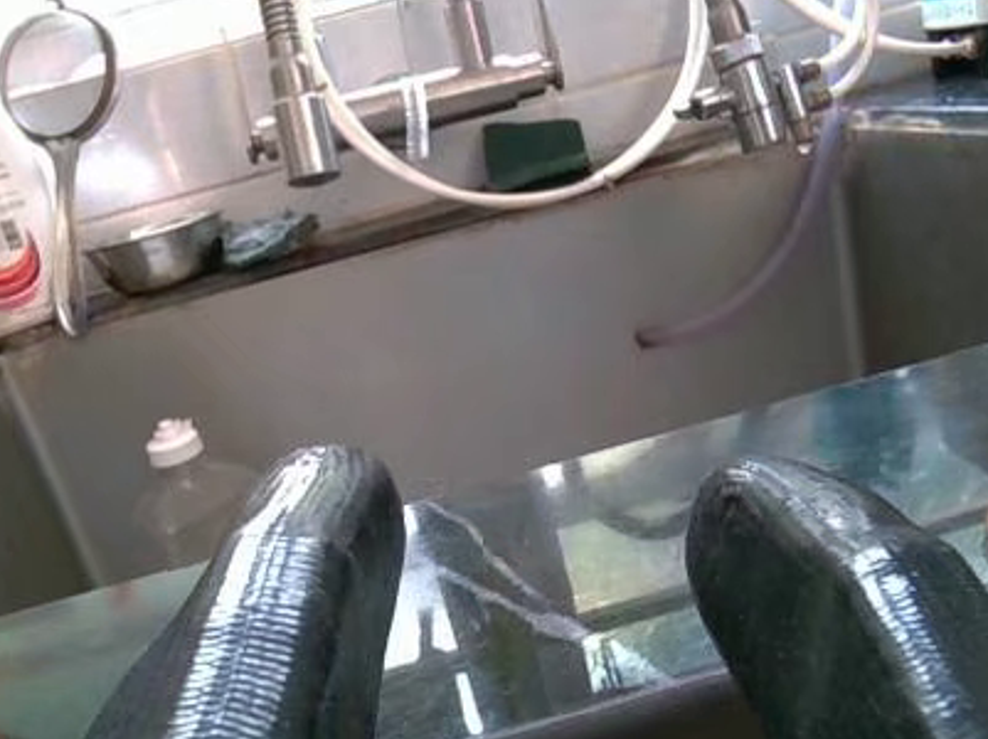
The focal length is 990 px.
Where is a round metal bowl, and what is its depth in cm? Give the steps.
Pixel: (163, 254)
Endpoints: (102, 273), (215, 239)
Span in pixels = sqrt((215 - 102)^2 + (273 - 239)^2) = 118 px
Real span: about 6.8 cm
Depth = focal length * real span / span in pixels = 990 * 6.8 / 118 = 57.1 cm
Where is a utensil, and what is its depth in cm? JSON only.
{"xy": [57, 55], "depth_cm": 57.7}
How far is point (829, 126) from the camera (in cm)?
57.6
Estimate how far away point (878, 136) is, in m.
0.54
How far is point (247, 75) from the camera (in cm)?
59.9
